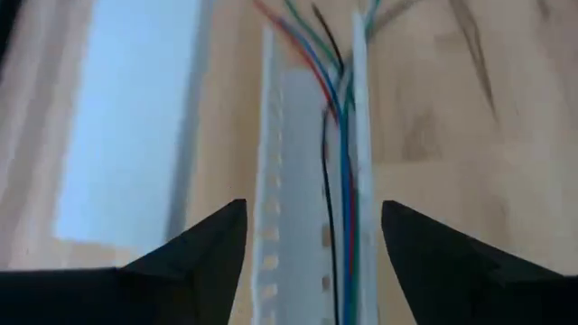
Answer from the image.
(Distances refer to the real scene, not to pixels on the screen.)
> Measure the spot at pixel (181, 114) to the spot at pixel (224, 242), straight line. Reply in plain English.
Around 7.1 inches, point to point.
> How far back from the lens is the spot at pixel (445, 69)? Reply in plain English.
Its depth is about 7.2 inches.
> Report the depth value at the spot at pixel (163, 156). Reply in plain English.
Maybe 8.9 inches.
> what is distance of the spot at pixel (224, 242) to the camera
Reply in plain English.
Its depth is about 3.1 inches.
